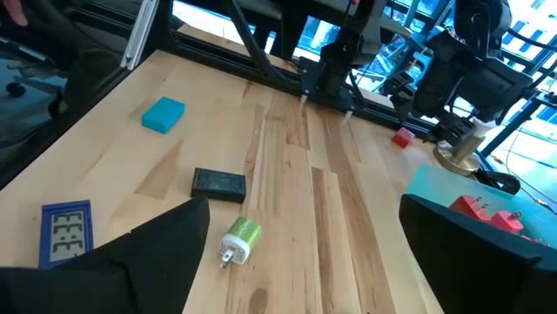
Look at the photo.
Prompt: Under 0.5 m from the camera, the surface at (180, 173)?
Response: yes

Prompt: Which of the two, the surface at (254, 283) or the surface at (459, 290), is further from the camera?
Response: the surface at (254, 283)

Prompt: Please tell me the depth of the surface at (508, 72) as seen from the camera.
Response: approx. 0.384 m

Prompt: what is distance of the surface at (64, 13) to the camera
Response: approx. 0.528 m

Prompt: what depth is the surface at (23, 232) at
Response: approx. 0.236 m

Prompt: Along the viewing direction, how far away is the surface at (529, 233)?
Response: approx. 0.487 m

